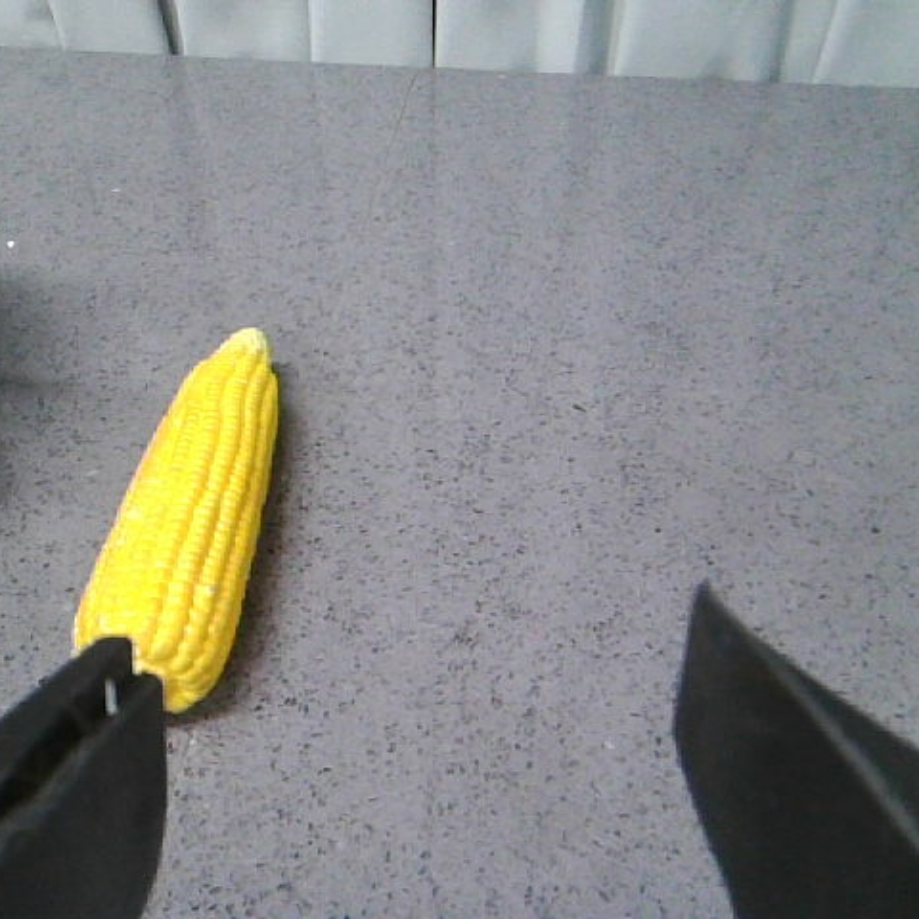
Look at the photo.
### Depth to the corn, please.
12 inches.

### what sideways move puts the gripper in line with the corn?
Left 3 inches.

